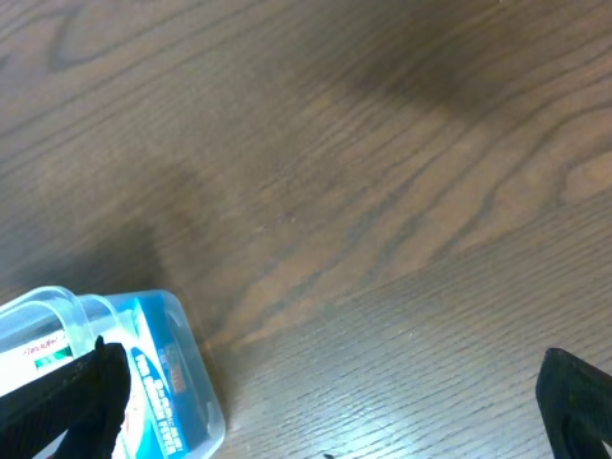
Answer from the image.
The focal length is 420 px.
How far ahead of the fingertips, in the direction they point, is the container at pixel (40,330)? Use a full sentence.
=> Ignoring sideways offset, the container at pixel (40,330) is ahead of the fingertips along the approach axis by 10.1 cm.
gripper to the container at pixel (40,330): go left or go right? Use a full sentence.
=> To line up with the container at pixel (40,330), the gripper must shift left.
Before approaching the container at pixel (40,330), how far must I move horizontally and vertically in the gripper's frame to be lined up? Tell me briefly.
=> Move 15.5 cm to the left and 6.8 cm down.
